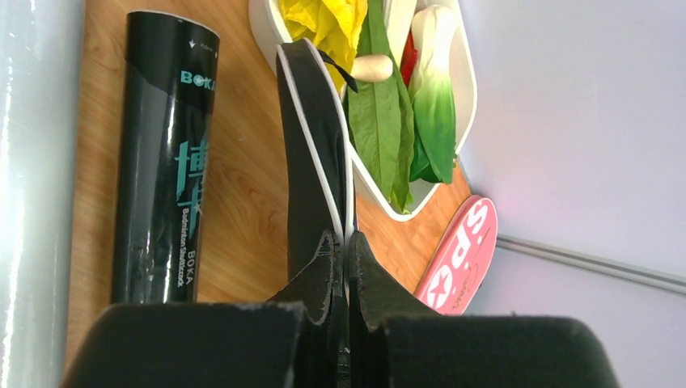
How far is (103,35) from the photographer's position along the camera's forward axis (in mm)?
266

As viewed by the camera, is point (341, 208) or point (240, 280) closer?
point (341, 208)

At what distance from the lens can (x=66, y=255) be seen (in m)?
0.24

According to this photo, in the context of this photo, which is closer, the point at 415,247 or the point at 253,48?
the point at 253,48

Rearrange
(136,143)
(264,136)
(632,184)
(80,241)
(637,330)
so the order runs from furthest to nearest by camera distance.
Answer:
(637,330)
(632,184)
(264,136)
(80,241)
(136,143)

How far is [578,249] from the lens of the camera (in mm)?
802

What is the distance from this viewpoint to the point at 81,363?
0.03m

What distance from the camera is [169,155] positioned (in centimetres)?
25.6

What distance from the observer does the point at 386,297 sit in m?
0.08

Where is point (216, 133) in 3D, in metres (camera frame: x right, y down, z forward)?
(-0.131, -0.063, 0.344)

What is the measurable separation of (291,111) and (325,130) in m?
0.02

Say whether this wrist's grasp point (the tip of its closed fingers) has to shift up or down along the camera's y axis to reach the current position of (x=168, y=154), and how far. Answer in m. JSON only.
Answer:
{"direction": "up", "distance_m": 0.049}

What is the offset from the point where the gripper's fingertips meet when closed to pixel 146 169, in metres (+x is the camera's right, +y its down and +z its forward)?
(-0.146, -0.038, 0.104)

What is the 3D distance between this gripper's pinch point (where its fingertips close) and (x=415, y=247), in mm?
526

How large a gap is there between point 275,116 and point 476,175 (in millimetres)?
530

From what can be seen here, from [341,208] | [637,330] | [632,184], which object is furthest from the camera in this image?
[637,330]

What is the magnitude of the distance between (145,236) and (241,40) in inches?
8.25

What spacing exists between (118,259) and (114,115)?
11.6cm

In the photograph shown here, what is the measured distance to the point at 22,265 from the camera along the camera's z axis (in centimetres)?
21.2

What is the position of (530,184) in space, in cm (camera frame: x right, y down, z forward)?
(36.6, -2.5, 70.4)

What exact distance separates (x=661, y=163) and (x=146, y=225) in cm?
66.7

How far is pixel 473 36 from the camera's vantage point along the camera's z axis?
1.650 ft

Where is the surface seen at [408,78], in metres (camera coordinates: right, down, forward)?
(0.083, -0.166, 0.485)

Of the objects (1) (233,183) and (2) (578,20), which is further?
(2) (578,20)

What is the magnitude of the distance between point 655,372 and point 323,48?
0.83 metres

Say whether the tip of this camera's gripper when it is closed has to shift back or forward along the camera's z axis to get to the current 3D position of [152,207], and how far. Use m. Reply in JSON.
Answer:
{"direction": "forward", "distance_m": 0.108}

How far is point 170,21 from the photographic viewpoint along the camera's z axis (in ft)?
0.80
